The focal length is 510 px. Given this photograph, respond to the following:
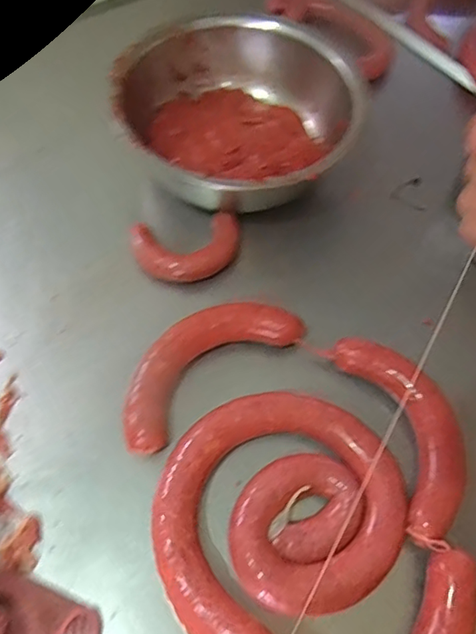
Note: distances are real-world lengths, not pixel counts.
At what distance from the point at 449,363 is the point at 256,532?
366 millimetres

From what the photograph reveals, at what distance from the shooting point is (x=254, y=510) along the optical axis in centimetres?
49.8

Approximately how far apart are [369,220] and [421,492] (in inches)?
15.37

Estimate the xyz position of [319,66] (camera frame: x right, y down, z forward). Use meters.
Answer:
(0.116, -0.356, 0.725)

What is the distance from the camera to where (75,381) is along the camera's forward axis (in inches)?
23.27

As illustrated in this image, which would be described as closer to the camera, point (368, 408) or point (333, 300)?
point (368, 408)

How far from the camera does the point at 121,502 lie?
53.5 cm

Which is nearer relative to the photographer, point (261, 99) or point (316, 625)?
point (316, 625)

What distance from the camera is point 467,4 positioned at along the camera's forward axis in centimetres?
124.0

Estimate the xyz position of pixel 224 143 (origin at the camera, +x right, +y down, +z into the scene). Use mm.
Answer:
(-19, -239, 701)

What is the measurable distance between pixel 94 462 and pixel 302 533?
231 millimetres

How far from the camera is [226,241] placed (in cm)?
68.0

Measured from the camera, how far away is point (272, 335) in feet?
1.95

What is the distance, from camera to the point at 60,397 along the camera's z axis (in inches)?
22.87

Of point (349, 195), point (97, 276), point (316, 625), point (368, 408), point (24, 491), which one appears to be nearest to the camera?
point (316, 625)

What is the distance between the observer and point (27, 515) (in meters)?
0.51

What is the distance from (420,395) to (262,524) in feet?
0.73

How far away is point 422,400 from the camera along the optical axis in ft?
1.84

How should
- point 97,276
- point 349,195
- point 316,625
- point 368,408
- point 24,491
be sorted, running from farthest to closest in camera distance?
point 349,195
point 97,276
point 368,408
point 24,491
point 316,625

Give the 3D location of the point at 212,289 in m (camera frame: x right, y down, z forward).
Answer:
(-0.034, -0.037, 0.676)

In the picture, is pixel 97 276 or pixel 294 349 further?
pixel 97 276

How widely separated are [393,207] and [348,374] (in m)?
0.29

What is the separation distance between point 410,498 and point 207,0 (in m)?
0.91
